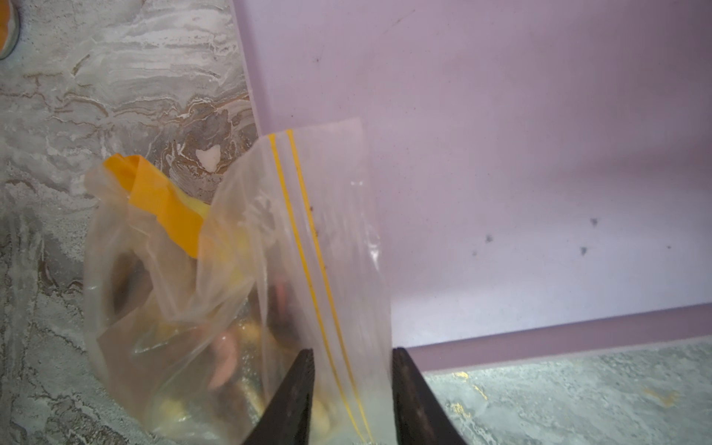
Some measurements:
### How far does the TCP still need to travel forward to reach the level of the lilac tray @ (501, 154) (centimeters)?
7.5 centimeters

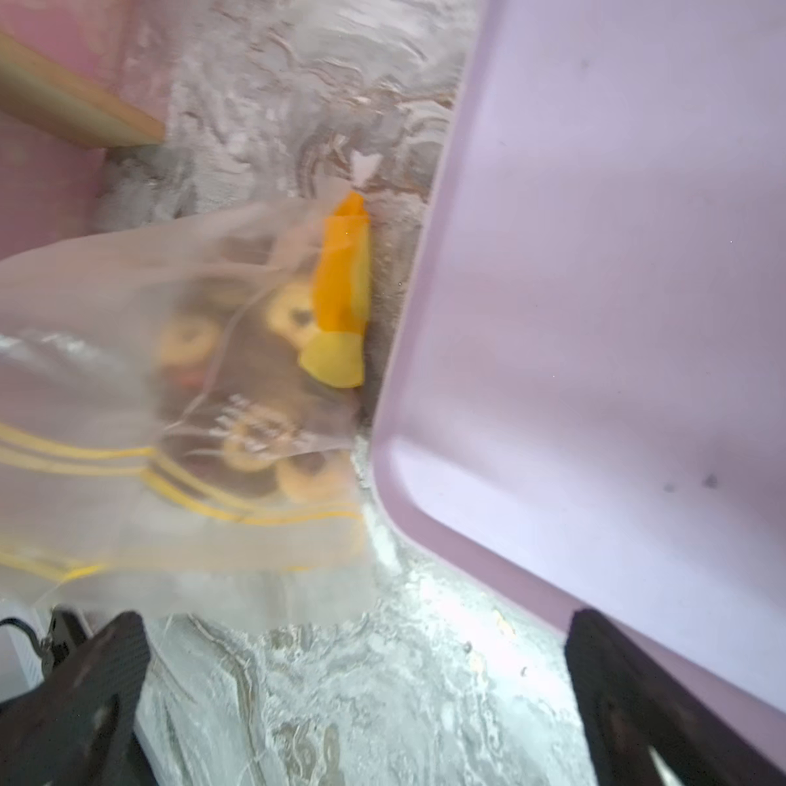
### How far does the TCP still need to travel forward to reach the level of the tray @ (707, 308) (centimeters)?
7.1 centimeters

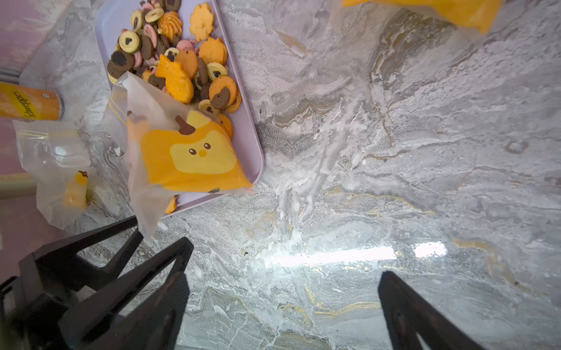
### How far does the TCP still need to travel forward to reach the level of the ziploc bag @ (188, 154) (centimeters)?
12.4 centimeters

